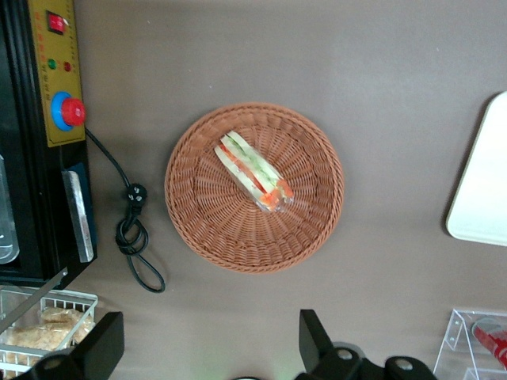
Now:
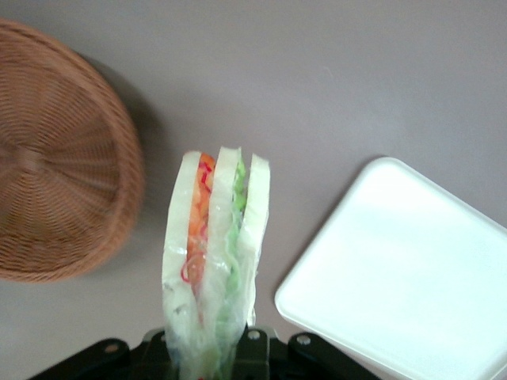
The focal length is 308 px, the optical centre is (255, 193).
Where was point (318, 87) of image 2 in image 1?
[434, 63]
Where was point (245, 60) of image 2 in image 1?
[378, 66]
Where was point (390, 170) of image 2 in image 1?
out of view
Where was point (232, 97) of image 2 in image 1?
[375, 94]
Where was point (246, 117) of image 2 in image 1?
[388, 104]
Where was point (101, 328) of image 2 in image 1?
[321, 294]
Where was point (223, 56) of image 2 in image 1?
[362, 69]
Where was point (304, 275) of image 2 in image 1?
[464, 201]
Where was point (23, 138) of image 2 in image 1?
hidden
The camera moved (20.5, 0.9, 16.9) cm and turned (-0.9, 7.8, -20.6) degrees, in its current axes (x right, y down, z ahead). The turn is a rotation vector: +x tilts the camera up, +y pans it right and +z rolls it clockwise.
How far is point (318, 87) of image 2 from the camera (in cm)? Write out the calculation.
In image 1: (434, 63)
Lens distortion: small
With the camera's turn undone = (434, 63) rotated by (0.9, -7.8, 20.6) degrees = (415, 127)
Shift in x = 415 - 318 = 97 px
Pixels from centre = 415 - 255 = 160 px
Depth = (focal length × move right - pixels from centre × move ahead) / shift = (308 × 20.5 - 160 × 16.9) / 97 = (6314 - 2704) / 97 = 3610 / 97 = 37.2 cm
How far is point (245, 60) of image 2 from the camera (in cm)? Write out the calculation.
In image 1: (378, 66)
Lens distortion: small
With the camera's turn undone = (378, 66) rotated by (0.9, -7.8, 20.6) degrees = (368, 109)
Shift in x = 368 - 245 = 123 px
Pixels from centre = 368 - 255 = 113 px
Depth = (focal length × move right - pixels from centre × move ahead) / shift = (308 × 20.5 - 113 × 16.9) / 123 = (6314 - 1909.7) / 123 = 4404.3 / 123 = 35.8 cm
